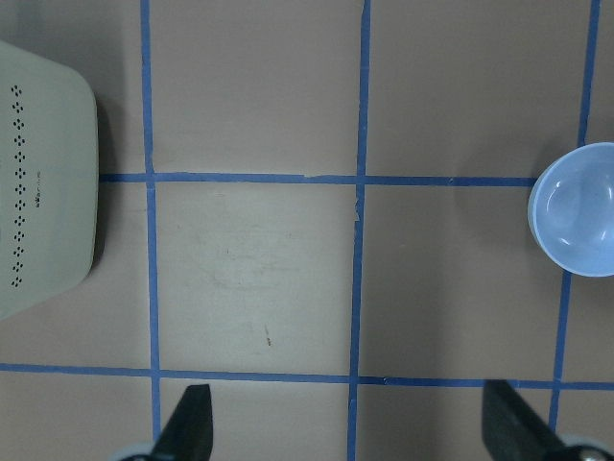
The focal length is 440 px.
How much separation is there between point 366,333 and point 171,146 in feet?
1.04

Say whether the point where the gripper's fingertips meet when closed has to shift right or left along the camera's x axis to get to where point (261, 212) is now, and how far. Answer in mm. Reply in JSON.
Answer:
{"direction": "left", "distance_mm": 70}

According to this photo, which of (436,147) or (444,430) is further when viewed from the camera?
(444,430)

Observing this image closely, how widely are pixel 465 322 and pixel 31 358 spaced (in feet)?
1.76

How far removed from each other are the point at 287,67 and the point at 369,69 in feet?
0.30

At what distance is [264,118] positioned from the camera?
50.2cm

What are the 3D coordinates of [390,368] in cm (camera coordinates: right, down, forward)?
(9.6, 16.7, 53.4)

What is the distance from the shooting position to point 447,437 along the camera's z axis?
1.780 ft

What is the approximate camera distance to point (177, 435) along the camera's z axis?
114mm

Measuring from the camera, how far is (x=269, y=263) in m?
0.52

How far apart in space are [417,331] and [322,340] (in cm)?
11.3

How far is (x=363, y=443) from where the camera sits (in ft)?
1.80

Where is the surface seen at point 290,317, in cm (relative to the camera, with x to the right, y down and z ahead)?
(-2.5, 10.5, 53.1)

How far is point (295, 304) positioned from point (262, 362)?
8.4 centimetres

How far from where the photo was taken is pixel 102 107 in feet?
1.67

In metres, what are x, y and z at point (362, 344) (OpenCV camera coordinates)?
(0.061, 0.137, 0.532)

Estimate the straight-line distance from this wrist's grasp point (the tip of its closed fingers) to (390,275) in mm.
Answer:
368

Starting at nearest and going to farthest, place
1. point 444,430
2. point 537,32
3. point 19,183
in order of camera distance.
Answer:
1. point 19,183
2. point 537,32
3. point 444,430

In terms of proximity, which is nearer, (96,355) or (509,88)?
(509,88)

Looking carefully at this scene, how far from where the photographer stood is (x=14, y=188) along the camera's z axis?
37.3 centimetres

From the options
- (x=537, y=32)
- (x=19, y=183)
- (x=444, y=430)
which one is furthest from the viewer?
(x=444, y=430)

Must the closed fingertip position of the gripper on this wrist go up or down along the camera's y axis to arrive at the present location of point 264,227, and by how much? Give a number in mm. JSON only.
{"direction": "up", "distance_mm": 62}

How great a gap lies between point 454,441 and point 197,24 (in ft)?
1.89

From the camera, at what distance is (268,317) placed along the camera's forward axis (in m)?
0.53

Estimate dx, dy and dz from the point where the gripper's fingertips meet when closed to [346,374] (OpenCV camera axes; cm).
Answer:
(3.1, 11.6, 37.7)

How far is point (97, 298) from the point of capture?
53.8 cm
